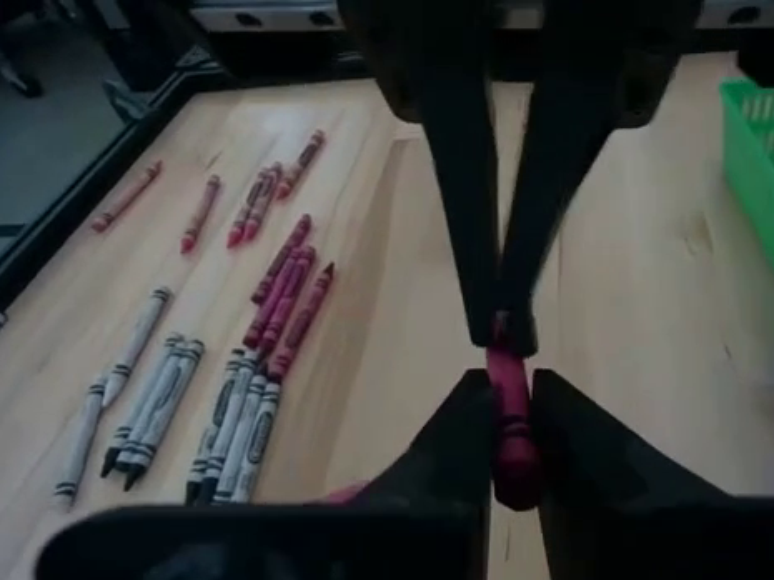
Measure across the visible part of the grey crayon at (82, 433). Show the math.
True size ≈ 7.7 cm
Edges: (60, 507), (101, 375)
Apparent size = √((101 - 60)² + (507 - 375)²) = 138 px
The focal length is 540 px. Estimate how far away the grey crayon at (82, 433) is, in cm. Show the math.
Distance from the camera = focal length × true size / apparent size = 540 × 7.7 / 138 = 30.1 cm
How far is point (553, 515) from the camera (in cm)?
8.0
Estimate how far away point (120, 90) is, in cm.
51.8
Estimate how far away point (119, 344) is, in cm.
34.1
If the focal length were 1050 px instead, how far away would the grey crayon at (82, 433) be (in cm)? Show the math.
Distance from the camera = focal length × true size / apparent size = 1050 × 7.7 / 138 = 58.6 cm
